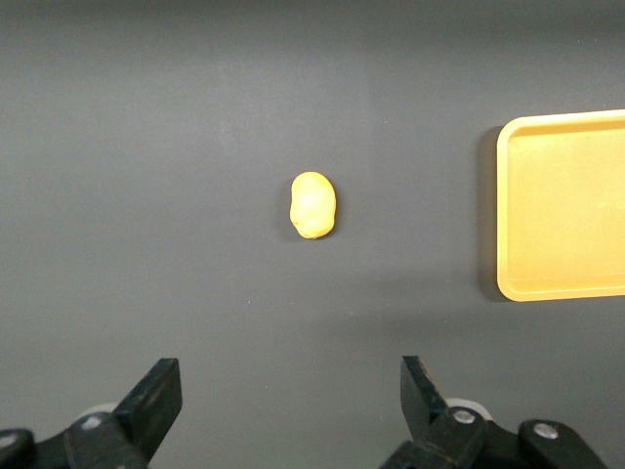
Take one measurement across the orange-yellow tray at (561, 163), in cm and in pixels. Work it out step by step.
Actual span ≈ 26.2 cm
Opposite edges: (561, 114), (561, 298)
Span in the image = 298 − 114 = 184 px
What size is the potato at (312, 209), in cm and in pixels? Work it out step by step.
Actual span ≈ 9.4 cm
Opposite edges: (312, 172), (312, 238)
Span in the image = 238 − 172 = 66 px
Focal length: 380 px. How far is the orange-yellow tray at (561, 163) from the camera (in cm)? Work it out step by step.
Distance = focal length × actual span / span in the image = 380 × 26.2 / 184 = 54.1 cm
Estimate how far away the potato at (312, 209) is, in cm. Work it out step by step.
Distance = focal length × actual span / span in the image = 380 × 9.4 / 66 = 54.1 cm
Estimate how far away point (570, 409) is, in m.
0.610
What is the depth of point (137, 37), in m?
0.539
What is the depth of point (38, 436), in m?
0.639
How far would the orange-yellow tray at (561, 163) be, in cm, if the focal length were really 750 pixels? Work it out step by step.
Distance = focal length × actual span / span in the image = 750 × 26.2 / 184 = 106.8 cm
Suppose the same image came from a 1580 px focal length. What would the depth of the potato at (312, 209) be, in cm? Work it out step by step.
Distance = focal length × actual span / span in the image = 1580 × 9.4 / 66 = 225.0 cm
